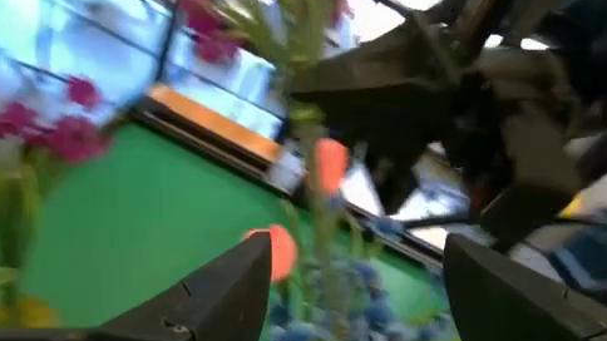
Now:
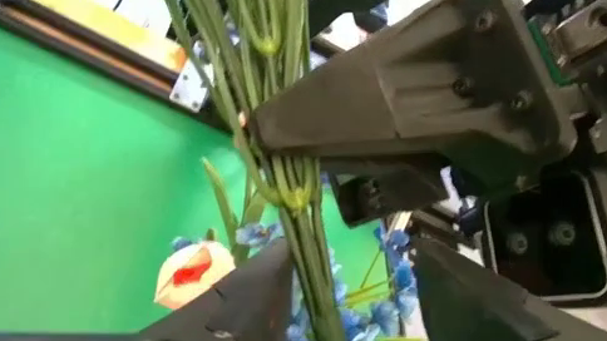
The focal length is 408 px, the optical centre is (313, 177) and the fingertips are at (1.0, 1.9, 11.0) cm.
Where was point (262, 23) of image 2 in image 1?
[296, 51]
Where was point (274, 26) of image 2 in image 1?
[303, 52]
